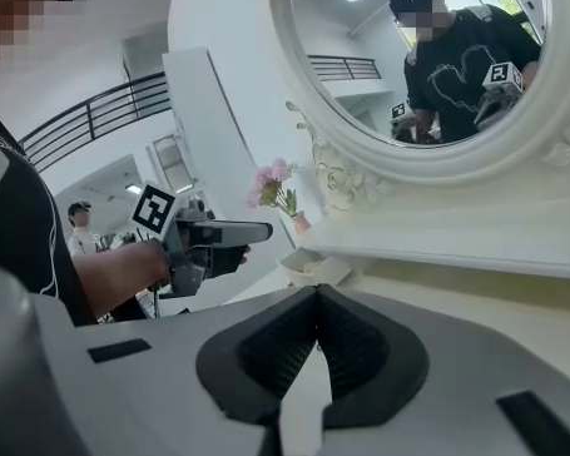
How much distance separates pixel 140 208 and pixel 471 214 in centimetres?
45.6

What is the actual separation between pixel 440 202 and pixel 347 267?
0.702 ft

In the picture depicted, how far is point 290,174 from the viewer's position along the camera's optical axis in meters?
0.489

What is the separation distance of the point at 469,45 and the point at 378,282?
0.407 metres

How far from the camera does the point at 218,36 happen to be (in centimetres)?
60.9

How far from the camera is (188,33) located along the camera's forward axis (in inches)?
36.02

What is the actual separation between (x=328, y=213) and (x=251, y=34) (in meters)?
0.643

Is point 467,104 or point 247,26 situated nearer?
point 467,104

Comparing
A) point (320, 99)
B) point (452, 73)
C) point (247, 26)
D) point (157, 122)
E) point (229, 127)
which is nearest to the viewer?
point (452, 73)

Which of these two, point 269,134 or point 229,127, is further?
point 229,127

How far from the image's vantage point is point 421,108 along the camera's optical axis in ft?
0.699

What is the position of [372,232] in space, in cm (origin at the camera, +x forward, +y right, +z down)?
(31.6, 15.4, 1.1)

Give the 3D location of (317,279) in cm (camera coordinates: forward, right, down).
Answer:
(34.6, 5.7, 9.6)

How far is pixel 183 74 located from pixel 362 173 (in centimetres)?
104.7

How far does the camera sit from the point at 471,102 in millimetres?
143

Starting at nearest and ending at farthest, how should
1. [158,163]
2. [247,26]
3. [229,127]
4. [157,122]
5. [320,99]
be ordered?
[320,99], [247,26], [229,127], [158,163], [157,122]

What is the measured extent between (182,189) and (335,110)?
5.584 feet

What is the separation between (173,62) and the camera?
720 mm

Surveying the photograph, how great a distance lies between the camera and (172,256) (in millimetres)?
242

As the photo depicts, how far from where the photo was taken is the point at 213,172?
2.858 ft

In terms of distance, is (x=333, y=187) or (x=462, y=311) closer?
(x=462, y=311)

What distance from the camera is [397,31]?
0.543 feet

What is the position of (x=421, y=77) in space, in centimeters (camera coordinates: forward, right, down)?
(18.4, 20.3, -22.5)
